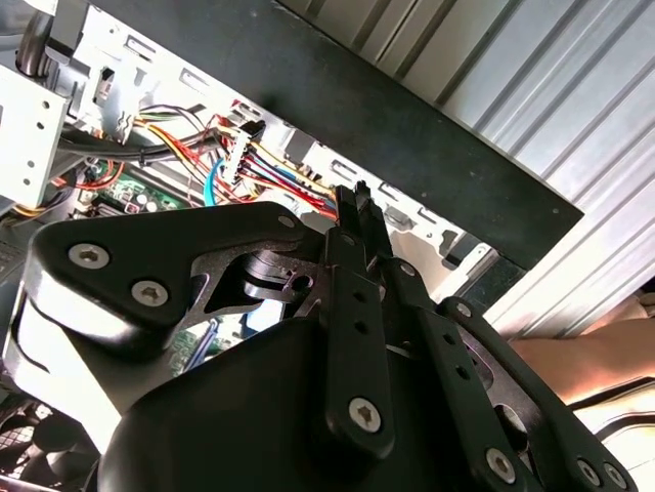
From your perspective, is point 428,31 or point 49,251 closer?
point 49,251

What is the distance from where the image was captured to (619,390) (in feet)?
1.50

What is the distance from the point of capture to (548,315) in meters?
0.44

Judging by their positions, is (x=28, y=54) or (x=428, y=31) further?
(x=428, y=31)

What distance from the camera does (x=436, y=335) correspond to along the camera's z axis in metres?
0.09

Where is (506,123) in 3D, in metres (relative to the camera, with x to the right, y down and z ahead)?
(0.150, -0.100, 0.335)

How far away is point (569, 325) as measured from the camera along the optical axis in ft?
1.46

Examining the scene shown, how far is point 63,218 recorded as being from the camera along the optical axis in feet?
1.21

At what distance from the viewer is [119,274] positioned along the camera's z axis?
2.82 inches

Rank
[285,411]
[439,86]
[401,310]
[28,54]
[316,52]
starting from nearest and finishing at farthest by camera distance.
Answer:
[285,411] < [401,310] < [316,52] < [28,54] < [439,86]

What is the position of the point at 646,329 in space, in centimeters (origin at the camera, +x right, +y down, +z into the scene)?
(37.0, 9.9, 46.2)

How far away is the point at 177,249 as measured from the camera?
0.277 ft

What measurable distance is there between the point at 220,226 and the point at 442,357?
6.0 centimetres

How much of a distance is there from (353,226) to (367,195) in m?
0.03

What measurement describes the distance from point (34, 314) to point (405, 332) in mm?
79

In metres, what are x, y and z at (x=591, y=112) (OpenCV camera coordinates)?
(0.218, -0.108, 0.330)

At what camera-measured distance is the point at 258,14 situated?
0.14m

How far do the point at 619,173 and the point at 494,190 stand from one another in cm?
26.6

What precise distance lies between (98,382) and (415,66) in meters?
0.31

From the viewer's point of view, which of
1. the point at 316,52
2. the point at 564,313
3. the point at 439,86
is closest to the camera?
the point at 316,52

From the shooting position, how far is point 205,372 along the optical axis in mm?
67

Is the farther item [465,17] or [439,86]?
[439,86]

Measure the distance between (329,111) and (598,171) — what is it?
31.3 centimetres
